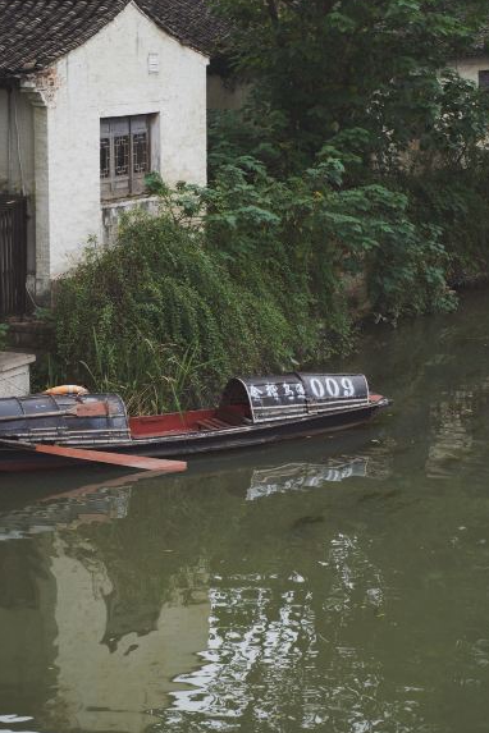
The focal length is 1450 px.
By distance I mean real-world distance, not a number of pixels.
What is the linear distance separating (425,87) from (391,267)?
3182 millimetres

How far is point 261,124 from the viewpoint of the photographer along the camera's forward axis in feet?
69.4

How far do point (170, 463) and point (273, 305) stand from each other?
3.64 meters

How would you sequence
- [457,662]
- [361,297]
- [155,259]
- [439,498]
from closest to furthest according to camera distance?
[457,662]
[439,498]
[155,259]
[361,297]

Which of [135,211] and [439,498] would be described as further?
[135,211]

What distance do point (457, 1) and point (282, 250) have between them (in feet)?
20.2

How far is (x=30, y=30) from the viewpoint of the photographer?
16.6 meters

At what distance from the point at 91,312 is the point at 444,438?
4.09 meters

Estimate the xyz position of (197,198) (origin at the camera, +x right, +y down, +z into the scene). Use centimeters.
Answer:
(-59, -210, 1809)

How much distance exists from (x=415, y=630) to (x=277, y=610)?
43.5 inches

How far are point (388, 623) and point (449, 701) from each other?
139 centimetres

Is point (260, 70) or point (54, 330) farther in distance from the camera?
point (260, 70)

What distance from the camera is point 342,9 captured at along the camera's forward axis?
20.5m

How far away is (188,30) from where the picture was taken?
77.7ft

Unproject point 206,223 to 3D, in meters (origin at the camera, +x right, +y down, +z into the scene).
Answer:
(-0.45, -1.72, 17.30)

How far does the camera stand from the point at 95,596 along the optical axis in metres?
11.7

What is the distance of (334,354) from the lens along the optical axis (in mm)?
18854

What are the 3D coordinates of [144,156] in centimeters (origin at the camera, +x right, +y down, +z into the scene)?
(-124, -259, 1778)

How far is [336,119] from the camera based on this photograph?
21.3m

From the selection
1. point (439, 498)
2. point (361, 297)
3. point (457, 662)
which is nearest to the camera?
point (457, 662)

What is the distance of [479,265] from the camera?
23132 mm

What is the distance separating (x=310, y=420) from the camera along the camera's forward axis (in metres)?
15.4

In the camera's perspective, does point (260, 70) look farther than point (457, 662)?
Yes
